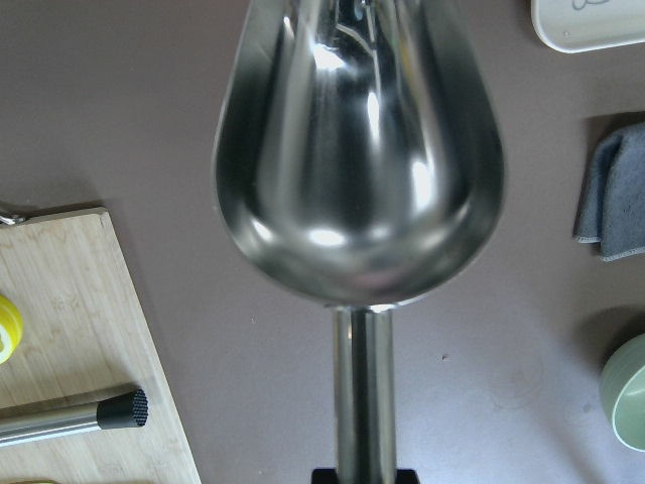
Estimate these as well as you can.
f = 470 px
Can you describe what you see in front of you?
A shiny metal scoop with a cylindrical handle fills the middle of the view, above a plain greyish-brown surface. On the left is a light wooden board with a metal rod with a black textured end and something yellow on it. On the right are a folded grey cloth, part of a pale green cup or bowl, and the corner of a white tray or dish.

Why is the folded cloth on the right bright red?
The folded cloth isn't red; it's a bluish grey.

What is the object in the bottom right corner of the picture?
A pale green cup or bowl

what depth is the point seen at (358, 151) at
approx. 13.1 cm

